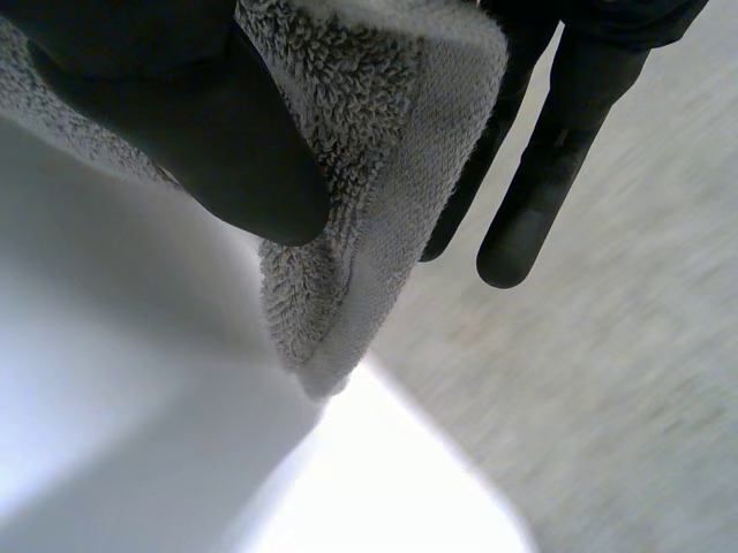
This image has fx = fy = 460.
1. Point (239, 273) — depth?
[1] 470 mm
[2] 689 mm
[1]
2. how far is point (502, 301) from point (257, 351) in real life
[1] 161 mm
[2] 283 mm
[2]
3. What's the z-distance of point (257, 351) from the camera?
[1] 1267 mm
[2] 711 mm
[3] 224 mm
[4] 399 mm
[4]
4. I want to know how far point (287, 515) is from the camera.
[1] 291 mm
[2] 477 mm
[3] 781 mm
[1]
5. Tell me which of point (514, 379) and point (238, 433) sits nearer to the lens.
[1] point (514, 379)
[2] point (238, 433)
[2]
